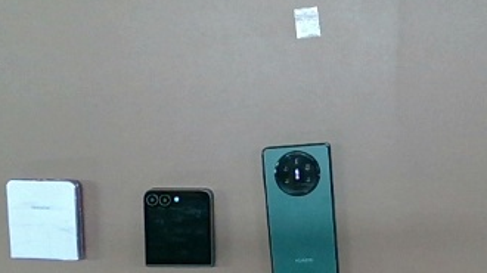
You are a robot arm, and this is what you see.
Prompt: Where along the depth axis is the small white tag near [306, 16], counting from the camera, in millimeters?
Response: Roughly 586 millimeters from the viewpoint.

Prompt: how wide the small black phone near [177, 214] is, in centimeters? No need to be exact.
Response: Approximately 7 centimeters.

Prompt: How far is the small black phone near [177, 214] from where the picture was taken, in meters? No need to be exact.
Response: Around 0.61 meters.

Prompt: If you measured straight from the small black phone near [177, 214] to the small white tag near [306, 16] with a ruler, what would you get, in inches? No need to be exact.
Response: Estimated: 10 inches.

